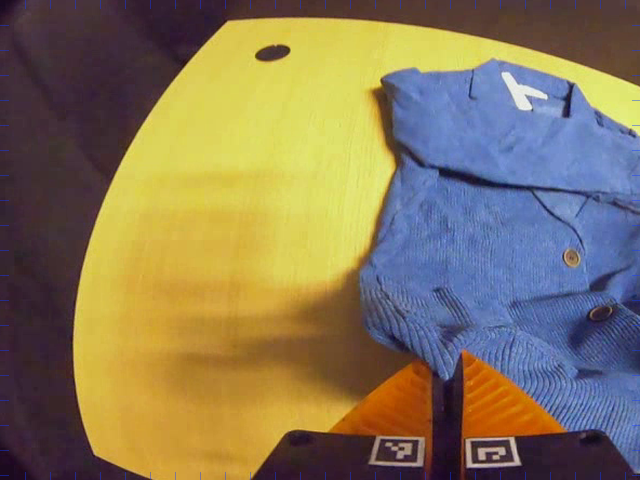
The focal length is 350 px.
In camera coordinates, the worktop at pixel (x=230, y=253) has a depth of 32.7 centimeters.
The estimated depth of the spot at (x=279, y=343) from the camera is 28.8 centimeters.
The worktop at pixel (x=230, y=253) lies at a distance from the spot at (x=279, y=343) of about 10.4 centimeters.
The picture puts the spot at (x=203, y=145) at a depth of 40.5 centimeters.
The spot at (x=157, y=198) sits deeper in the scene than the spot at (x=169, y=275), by 4.9 centimeters.
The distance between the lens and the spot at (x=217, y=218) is 34.5 centimeters.
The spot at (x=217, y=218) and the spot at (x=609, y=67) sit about 73.0 centimeters from each other.
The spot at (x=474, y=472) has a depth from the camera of 5.7 centimeters.
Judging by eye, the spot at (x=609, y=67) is 41.3 centimeters from the camera.
